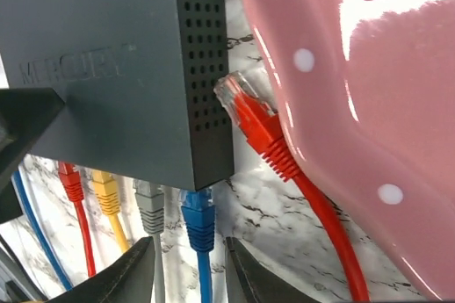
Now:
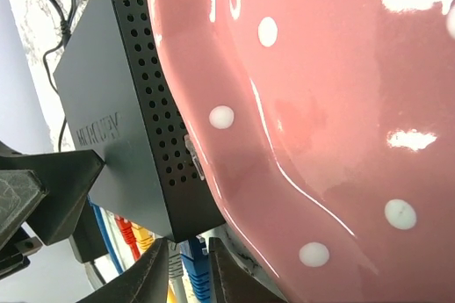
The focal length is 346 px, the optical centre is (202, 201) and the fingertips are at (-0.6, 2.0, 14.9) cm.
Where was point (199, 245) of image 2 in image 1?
[206, 197]
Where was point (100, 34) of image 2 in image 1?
out of view
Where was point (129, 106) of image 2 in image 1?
[156, 38]
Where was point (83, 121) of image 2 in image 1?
[38, 53]
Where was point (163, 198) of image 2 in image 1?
[190, 145]
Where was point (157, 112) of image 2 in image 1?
[193, 49]
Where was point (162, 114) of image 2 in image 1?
[197, 52]
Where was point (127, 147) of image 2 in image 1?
[133, 85]
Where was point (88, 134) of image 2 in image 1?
[46, 69]
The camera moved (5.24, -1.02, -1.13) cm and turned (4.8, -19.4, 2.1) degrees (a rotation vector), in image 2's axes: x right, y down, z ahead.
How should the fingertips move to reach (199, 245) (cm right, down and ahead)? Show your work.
Same point in image 1: (206, 197)
Lens distortion: small
Without the rotation = (206, 197) rotated by (-4.8, 19.4, -2.1) degrees = (329, 225)
Disparity in x = 329 - 199 = 130 px
Pixels from centre = 329 - 202 = 127 px
Depth = (focal length * move right - pixels from centre * move ahead) / disparity = (346 * 5.24 - 127 * (-1.13)) / 130 = (1813.04 - (-143.51)) / 130 = 1956.55 / 130 = 15.1 cm
Right of the camera = (x - centre x) * depth / focal length = (199 - 202) * 15.1 / 346 = -0.1 cm
Down from the camera = (y - centre y) * depth / focal length = (245 - 201) * 15.1 / 346 = 1.9 cm
From the fingertips = (right, down, depth) - fingertips = (-0.1, 1.9, 15.1) - (-0.6, 2.0, 14.9) = (0.5, -0.1, 0.2) cm
Between the fingers? yes
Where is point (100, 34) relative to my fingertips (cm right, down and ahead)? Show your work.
Same point in image 1: out of view, so can't triangulate
Depth by eye ~ 13.8 cm
Right of the camera = (x - centre x) * depth / focal length = (100 - 202) * 13.8 / 346 = -4.1 cm
Down from the camera = (y - centre y) * depth / focal length = (34 - 201) * 13.8 / 346 = -6.7 cm
From the fingertips = (right, down, depth) - fingertips = (-4.1, -6.7, 13.8) - (-0.6, 2.0, 14.9) = (-3.5, -8.7, -1.1) cm
Between the fingers? no
